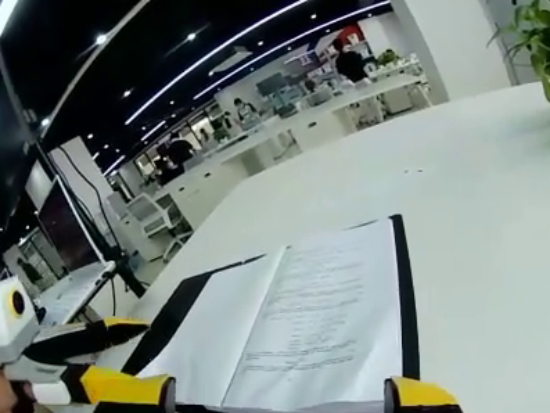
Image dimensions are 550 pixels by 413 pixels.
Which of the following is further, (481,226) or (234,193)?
(234,193)

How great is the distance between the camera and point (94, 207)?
3856 millimetres

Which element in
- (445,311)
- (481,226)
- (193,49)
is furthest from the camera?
(193,49)

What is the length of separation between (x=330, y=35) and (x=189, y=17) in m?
3.581

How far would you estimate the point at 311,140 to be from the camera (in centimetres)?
249.5

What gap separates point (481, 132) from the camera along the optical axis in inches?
21.95

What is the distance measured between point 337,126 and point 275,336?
231.0 centimetres

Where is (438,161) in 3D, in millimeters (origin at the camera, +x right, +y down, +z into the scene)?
(333, -104, 532)

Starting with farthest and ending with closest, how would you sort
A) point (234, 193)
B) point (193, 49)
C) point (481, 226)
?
point (193, 49), point (234, 193), point (481, 226)

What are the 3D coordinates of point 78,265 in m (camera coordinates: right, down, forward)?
(-0.546, 0.140, 0.667)

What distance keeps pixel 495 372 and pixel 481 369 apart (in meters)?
0.013

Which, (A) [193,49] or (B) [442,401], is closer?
(B) [442,401]

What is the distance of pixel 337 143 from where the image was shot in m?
1.072

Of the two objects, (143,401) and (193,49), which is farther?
(193,49)

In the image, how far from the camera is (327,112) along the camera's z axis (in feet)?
7.822

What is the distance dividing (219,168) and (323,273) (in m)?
2.554

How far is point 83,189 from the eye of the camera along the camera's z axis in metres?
3.894

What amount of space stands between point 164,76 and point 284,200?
5.195m

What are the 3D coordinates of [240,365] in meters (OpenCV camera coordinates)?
(-0.040, 0.179, 0.296)

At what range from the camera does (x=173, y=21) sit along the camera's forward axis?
3.477m

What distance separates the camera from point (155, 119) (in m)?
5.706

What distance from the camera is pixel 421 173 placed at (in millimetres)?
519

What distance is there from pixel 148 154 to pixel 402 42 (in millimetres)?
6093
